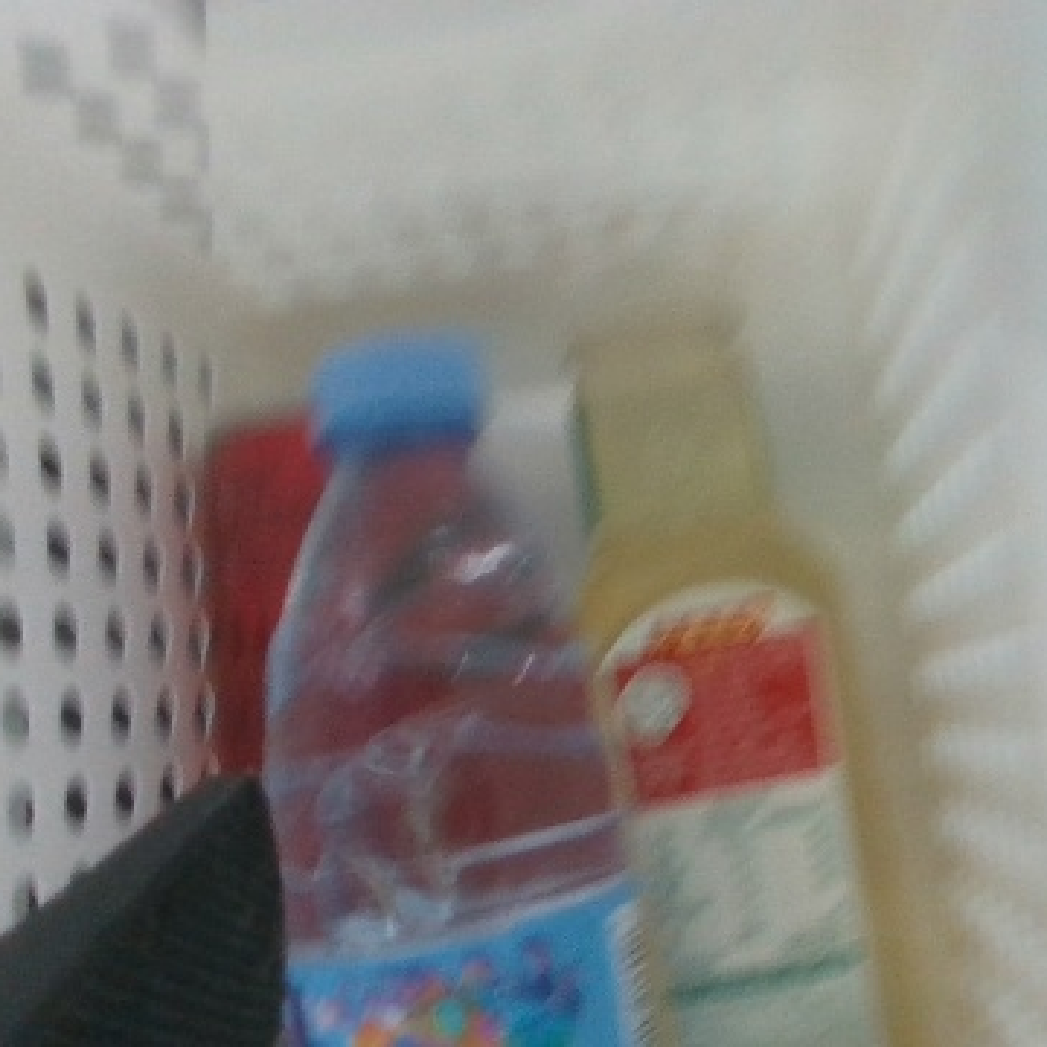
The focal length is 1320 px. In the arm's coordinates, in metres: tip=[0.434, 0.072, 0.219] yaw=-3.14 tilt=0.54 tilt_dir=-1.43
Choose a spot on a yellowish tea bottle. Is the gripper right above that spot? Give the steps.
Yellowish tea bottle: at (719, 725)
Spot straight below the gripper: (734, 800)
Error right in the image: about -0.003 m
Error up in the image: about 0.014 m
Image right, in the arm's axes = (cos(yaw), sin(yaw)) = (cos(-3.14), sin(-3.14)) = (-1.000, -0.002)
Image up, in the arm's axes = (-sin(yaw), cos(yaw)) = (0.002, -1.000)
Move = error right * image right + error up * image up = -0.003 * (-1.000, -0.002) + 0.014 * (0.002, -1.000) = (0.003, -0.014) m
Goal = tip + move = (0.434, 0.072) + (0.003, -0.014) = (0.437, 0.058) m
Distance to move = sqrt(0.003^2 + (-0.014)^2) = 0.014 m
Lined up (within 0.02 m)? 0.014 < 0.02, so yes
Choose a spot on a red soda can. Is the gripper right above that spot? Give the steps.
Red soda can: at (257, 539)
Spot straight below the gripper: (734, 800)
Error right in the image: about -0.103 m
Error up in the image: about 0.057 m
Image right, in the arm's axes = (cos(yaw), sin(yaw)) = (cos(-3.14), sin(-3.14)) = (-1.000, -0.002)
Image up, in the arm's axes = (-sin(yaw), cos(yaw)) = (0.002, -1.000)
Move = error right * image right + error up * image up = -0.103 * (-1.000, -0.002) + 0.057 * (0.002, -1.000) = (0.103, -0.057) m
Goal = tip + move = (0.434, 0.072) + (0.103, -0.057) = (0.537, 0.015) m
Distance to move = sqrt(0.103^2 + (-0.057)^2) = 0.118 m
Lined up (within 0.02 m)? 0.118 >= 0.02, so no
